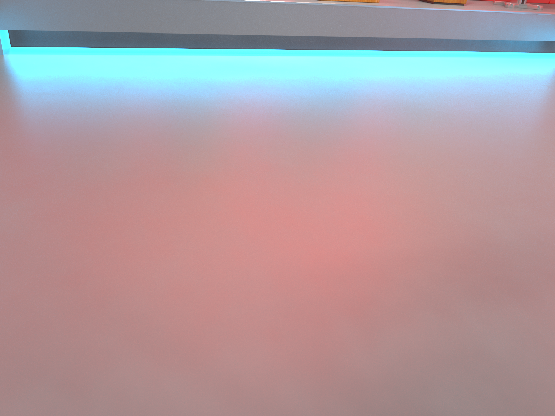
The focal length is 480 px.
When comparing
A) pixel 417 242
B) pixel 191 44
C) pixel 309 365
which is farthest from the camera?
pixel 191 44

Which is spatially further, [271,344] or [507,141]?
[507,141]

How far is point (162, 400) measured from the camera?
1.74ft

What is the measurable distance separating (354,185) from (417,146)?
1.17 feet

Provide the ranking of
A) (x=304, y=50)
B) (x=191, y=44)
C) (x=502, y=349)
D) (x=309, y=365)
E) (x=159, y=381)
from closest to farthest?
(x=159, y=381), (x=309, y=365), (x=502, y=349), (x=191, y=44), (x=304, y=50)

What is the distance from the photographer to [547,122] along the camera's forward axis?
1630 millimetres

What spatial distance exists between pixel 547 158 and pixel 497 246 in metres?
0.59

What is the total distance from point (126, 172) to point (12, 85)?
85 cm

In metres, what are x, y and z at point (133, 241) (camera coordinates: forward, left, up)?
(0.81, 0.24, -0.06)

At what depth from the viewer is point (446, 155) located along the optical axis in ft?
4.20

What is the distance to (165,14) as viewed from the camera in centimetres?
213

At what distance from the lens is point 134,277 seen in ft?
2.38

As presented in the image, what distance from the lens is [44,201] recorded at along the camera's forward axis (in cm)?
91

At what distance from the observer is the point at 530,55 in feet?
9.66

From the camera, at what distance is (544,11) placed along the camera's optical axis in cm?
284

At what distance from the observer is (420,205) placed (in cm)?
101

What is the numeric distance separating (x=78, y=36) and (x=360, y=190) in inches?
71.0

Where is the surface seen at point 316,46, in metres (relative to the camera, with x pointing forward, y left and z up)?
(2.62, -0.21, 0.88)

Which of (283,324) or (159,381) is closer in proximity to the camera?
(159,381)

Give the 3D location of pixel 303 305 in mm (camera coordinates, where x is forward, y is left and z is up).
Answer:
(692, -37, -140)

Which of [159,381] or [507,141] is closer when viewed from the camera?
[159,381]

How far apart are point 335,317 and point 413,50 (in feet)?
8.19

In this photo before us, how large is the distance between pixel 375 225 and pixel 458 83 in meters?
1.45
